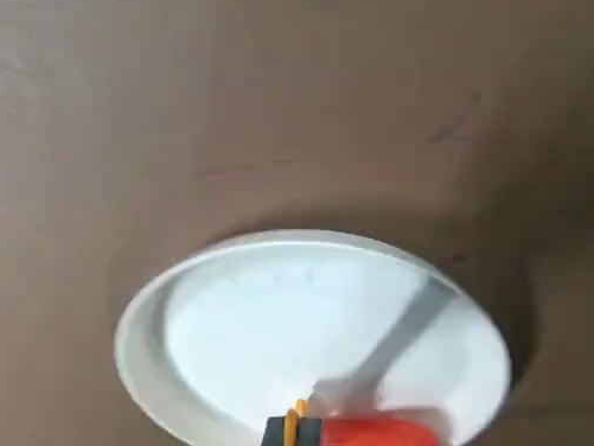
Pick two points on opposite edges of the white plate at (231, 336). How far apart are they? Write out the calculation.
Real size ~ 17.8 cm
Opposite edges: (115, 356), (497, 330)
Size in the image = sqrt((497 - 115)**2 + (356 - 330)**2) = 383 px
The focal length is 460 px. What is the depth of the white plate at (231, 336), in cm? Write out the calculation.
Distance from the camera = focal length * real size / size in the image = 460 * 17.8 / 383 = 21.4 cm
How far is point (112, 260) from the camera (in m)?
0.20
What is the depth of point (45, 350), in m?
0.25
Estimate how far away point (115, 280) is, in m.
0.21
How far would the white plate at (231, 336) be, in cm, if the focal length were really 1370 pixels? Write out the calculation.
Distance from the camera = focal length * real size / size in the image = 1370 * 17.8 / 383 = 63.7 cm
